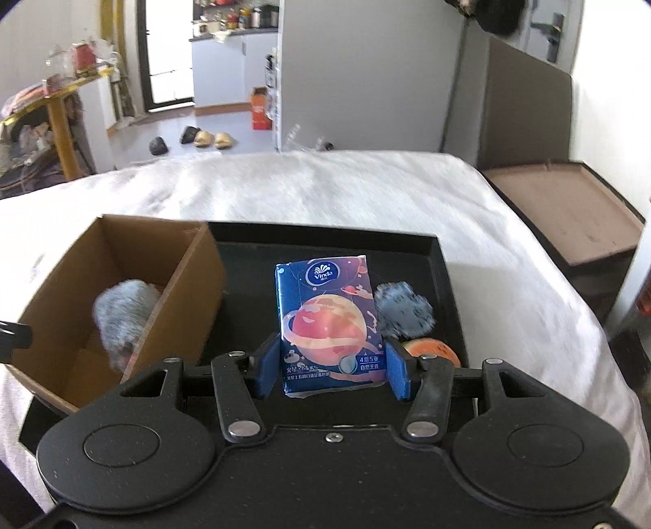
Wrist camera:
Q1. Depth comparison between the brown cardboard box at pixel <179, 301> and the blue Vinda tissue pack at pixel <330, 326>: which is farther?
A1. the brown cardboard box

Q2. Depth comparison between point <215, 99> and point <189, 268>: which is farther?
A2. point <215, 99>

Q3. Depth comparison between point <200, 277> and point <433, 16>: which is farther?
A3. point <433, 16>

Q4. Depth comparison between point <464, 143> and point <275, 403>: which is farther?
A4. point <464, 143>

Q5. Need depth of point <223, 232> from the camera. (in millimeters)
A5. approximately 350 millimetres

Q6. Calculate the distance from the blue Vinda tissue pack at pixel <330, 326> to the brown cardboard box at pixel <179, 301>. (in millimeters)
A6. approximately 134 millimetres

